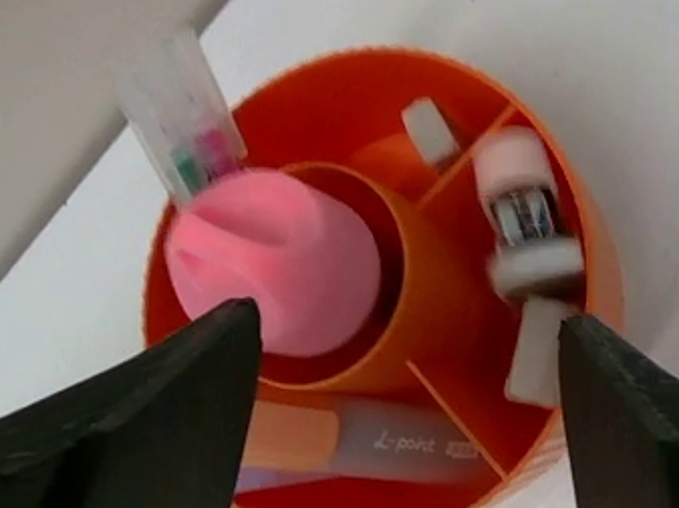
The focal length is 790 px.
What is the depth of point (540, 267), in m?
0.22
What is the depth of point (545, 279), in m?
0.22
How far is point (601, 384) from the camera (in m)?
0.11
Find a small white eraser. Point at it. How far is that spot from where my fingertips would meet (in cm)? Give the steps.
Where the fingertips would meet: pixel (405, 326), depth ≈ 14.9 cm
Small white eraser: pixel (532, 371), depth ≈ 22.5 cm
Forward = object depth − fingertip depth = 22.5 − 14.9 = 7.6 cm
Right of the fingertips ≈ 3.3 cm
Down from the fingertips ≈ 2.1 cm
Total distance = √(forward² + right² + down²) = √(7.6² + 3.3² + 2.1²) = 8.5 cm
